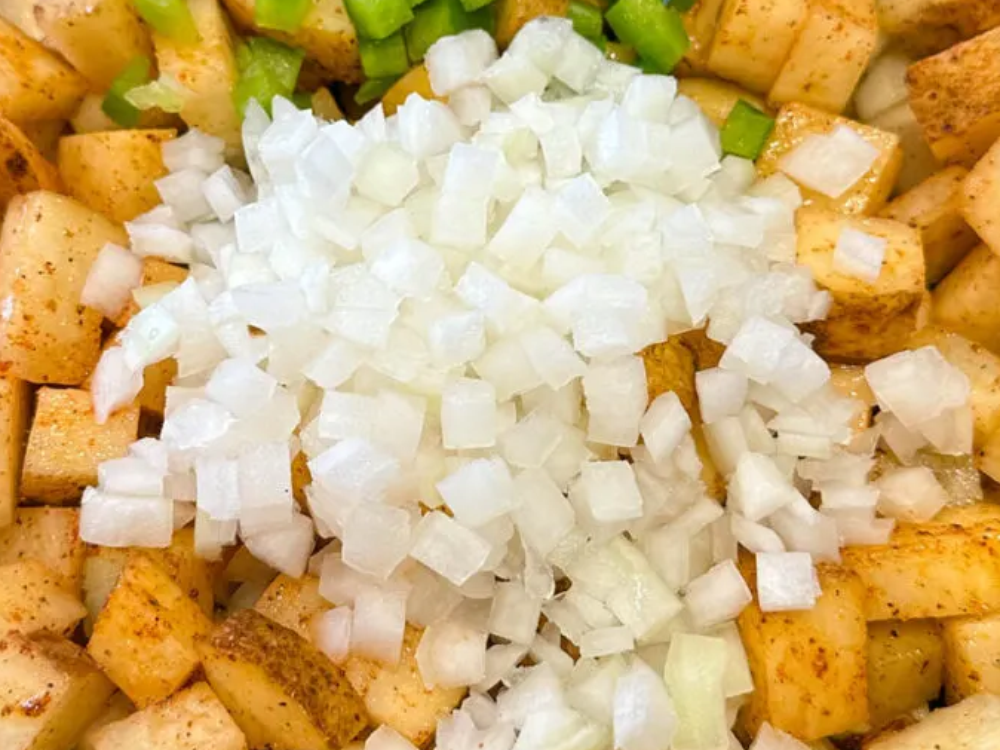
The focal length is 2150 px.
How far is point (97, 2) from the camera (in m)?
0.36
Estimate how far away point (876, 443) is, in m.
0.35
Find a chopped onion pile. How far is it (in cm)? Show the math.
Pixel: (520, 415)
Edge pixels: (178, 140), (804, 749)
Apparent size = √((804 - 178)² + (749 - 140)²) = 873 px
Physical size ≈ 13.8 cm
Depth = focal length · physical size / apparent size = 2150 · 13.8 / 873 = 34.0 cm
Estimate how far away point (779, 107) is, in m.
0.38
